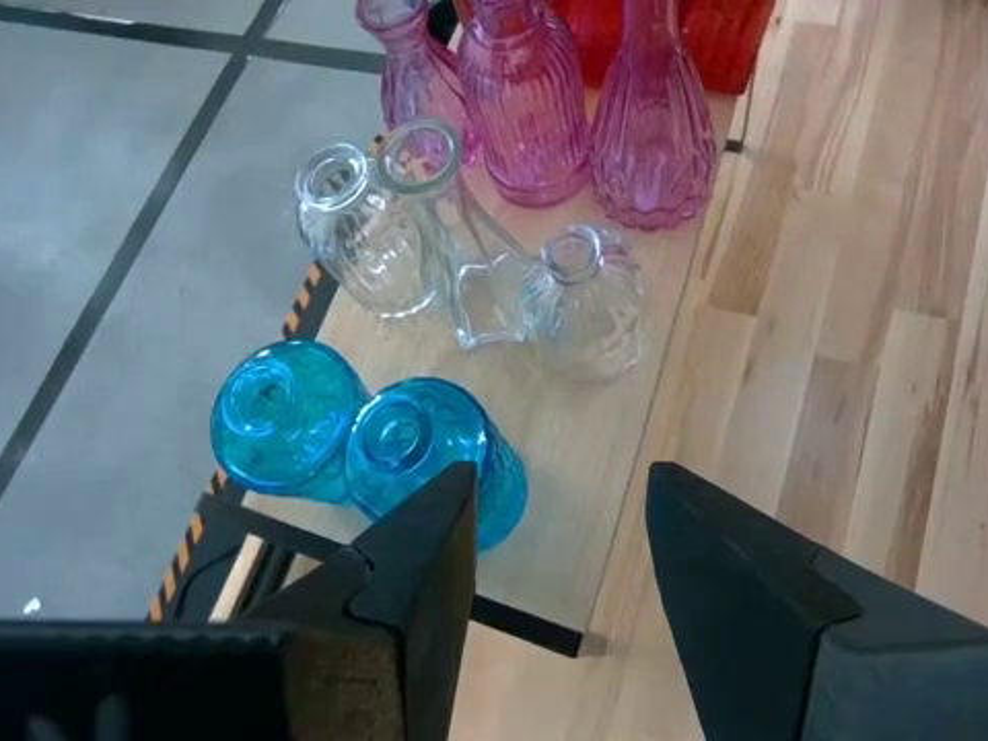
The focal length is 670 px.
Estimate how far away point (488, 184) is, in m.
0.41
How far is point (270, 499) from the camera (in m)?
0.33
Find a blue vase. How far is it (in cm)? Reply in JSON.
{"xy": [293, 394], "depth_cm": 27.8}
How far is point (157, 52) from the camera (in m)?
2.11
